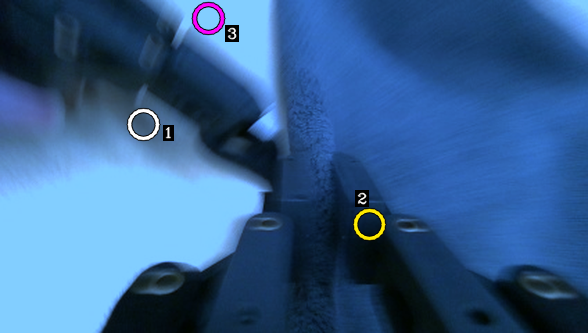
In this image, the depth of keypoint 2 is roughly 78 millimetres.
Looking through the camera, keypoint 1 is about 144 millimetres away.
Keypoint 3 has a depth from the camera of 181 millimetres.
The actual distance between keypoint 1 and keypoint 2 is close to 119 millimetres.
